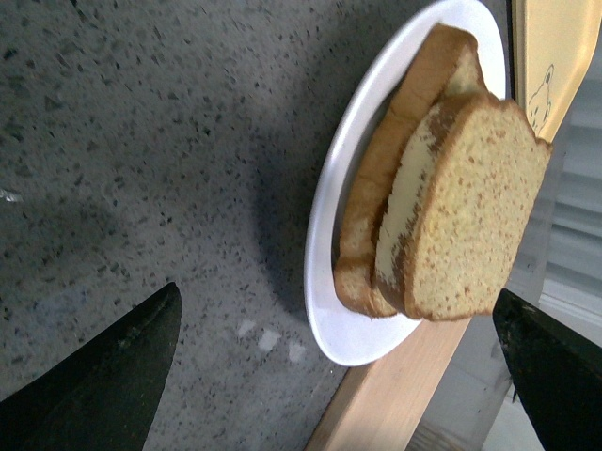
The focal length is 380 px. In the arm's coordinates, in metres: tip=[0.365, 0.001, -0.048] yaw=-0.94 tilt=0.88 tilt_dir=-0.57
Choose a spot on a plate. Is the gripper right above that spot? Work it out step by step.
Plate: at (352, 338)
Going straight down, the gripper lands at: (206, 261)
Gap right in the picture ≈ 0.077 m
Gap up in the picture ≈ -0.057 m
Picture right, in the arm's axes = (cos(yaw), sin(yaw)) = (cos(-0.94), sin(-0.94)) = (0.590, -0.808)
Picture up, in the arm's axes = (-sin(yaw), cos(yaw)) = (0.808, 0.590)
Move = gap right · picture right + gap up · picture up = 0.077 · (0.590, -0.808) + (-0.057) · (0.808, 0.590) = (-0.001, -0.096) m
Target = tip + move = (0.365, 0.001) + (-0.001, -0.096) = (0.364, -0.095) m
Length of the move = √((-0.001)² + (-0.096)²) = 0.096 m
Lined up (within 0.02 m)? 0.096 ≥ 0.02, so no
